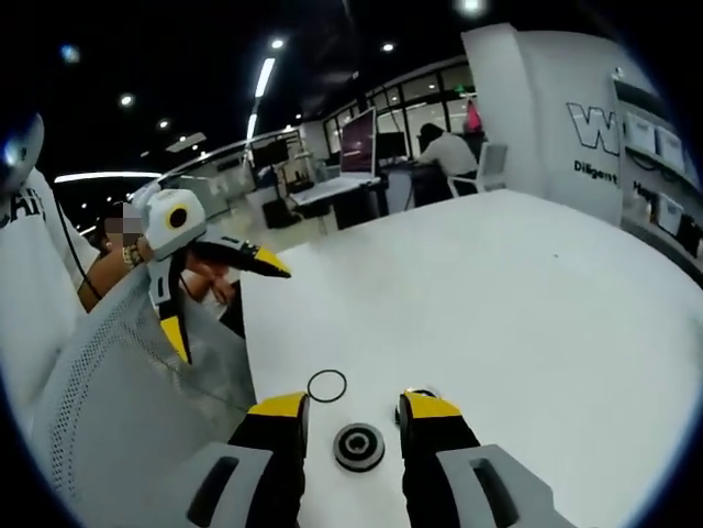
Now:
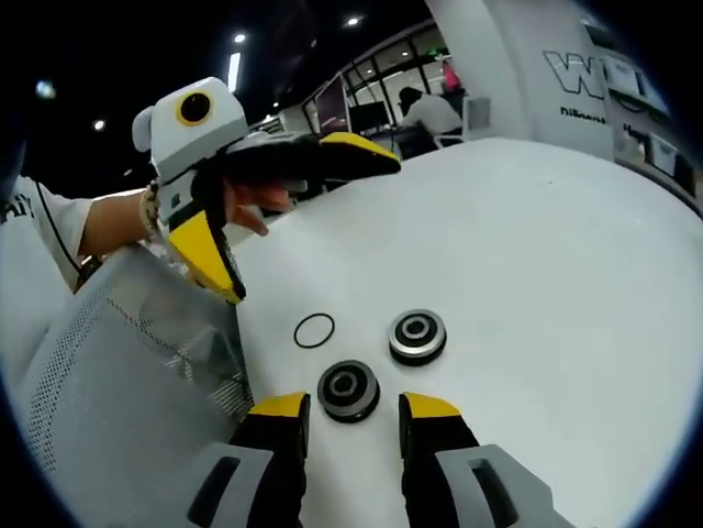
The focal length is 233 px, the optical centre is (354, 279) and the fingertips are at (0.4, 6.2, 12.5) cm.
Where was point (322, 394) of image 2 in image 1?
[337, 447]
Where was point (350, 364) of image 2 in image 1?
[363, 427]
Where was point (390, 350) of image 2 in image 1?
[395, 415]
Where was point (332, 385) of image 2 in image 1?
[347, 443]
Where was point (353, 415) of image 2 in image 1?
[364, 467]
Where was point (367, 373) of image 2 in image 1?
[377, 435]
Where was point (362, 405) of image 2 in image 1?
[372, 460]
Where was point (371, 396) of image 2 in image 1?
[380, 453]
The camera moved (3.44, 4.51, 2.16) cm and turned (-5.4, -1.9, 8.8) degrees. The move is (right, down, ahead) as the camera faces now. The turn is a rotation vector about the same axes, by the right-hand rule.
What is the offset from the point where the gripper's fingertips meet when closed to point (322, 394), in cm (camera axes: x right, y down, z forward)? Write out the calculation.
In image 1: (337, 447)
Lens distortion: too large to triangulate
Estimated depth ≈ 14.4 cm
Right of the camera ≈ -2.2 cm
Down from the camera ≈ 7.8 cm
From the fingertips = (right, down, depth) - fingertips = (-2.2, 7.8, 14.4) - (0.4, 6.2, 12.5) = (-2.6, 1.6, 1.9) cm
Between the fingers? no
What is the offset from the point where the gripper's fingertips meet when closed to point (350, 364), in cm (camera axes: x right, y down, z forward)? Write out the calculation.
In image 1: (363, 427)
Lens distortion: too large to triangulate
Estimated depth ≈ 15.7 cm
Right of the camera ≈ -0.3 cm
Down from the camera ≈ 6.0 cm
From the fingertips = (right, down, depth) - fingertips = (-0.3, 6.0, 15.7) - (0.4, 6.2, 12.5) = (-0.7, -0.2, 3.2) cm
Between the fingers? no
